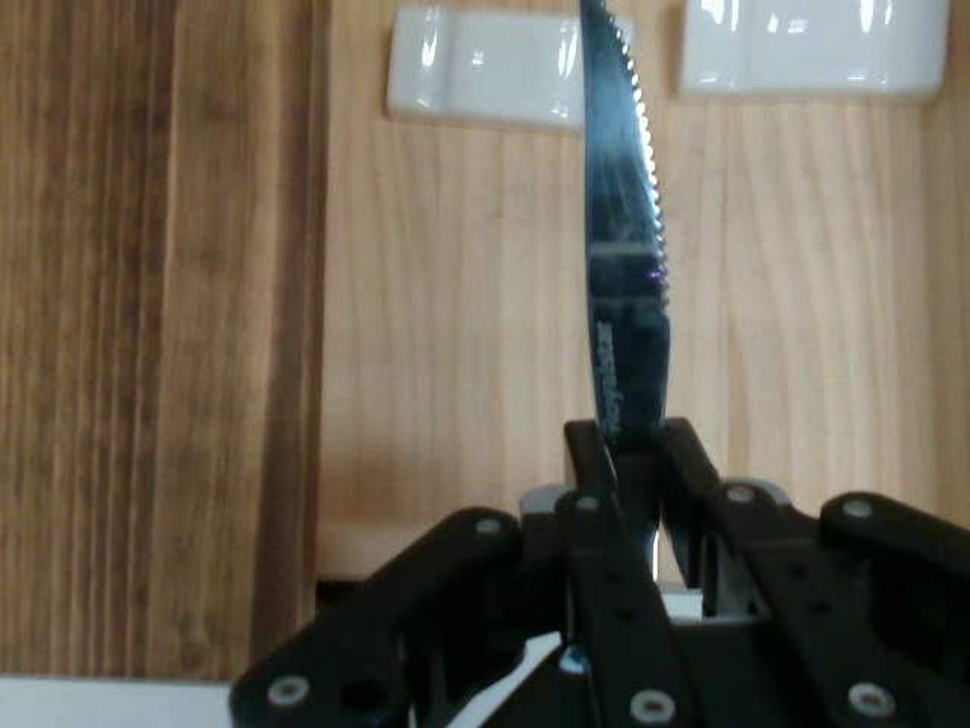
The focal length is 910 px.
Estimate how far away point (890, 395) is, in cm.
37.8
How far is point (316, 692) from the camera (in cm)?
10.5
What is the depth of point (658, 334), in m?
0.18
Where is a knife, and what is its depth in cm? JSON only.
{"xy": [625, 257], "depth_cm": 17.7}
